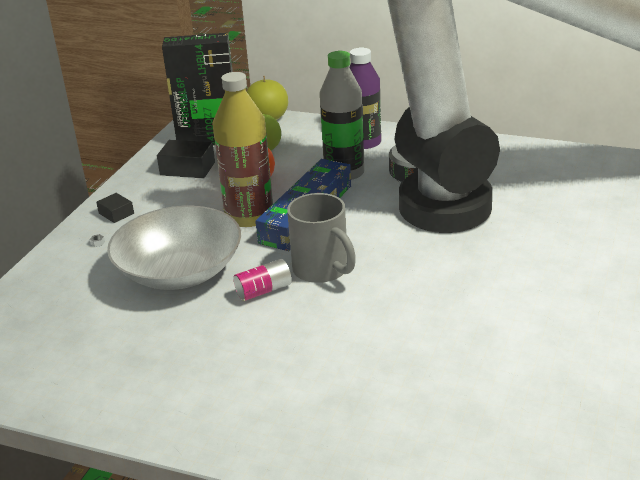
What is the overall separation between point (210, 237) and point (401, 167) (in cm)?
28.9

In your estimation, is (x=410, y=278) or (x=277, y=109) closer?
(x=410, y=278)

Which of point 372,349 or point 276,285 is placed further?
point 276,285

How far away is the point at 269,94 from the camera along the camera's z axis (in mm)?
1478

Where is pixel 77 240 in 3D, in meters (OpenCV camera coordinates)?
(-0.320, 0.001, 1.255)

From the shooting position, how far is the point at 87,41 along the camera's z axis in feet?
9.144

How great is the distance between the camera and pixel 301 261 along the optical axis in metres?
1.136

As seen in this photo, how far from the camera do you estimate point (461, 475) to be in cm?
87.7

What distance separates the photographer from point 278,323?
3.550 ft

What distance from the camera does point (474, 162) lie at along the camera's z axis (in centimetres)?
118.2

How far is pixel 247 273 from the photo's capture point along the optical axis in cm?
111.1

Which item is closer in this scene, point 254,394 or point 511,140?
point 254,394

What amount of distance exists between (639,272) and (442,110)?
11.88 inches

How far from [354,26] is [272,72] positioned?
198 millimetres

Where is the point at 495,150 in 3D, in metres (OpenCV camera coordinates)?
(0.219, -0.112, 1.190)

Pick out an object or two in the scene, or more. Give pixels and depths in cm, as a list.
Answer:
- box [313, 181]: 127.8 cm
- bottle [242, 153]: 119.9 cm

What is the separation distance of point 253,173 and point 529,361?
43.0cm

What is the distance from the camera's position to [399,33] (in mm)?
1097
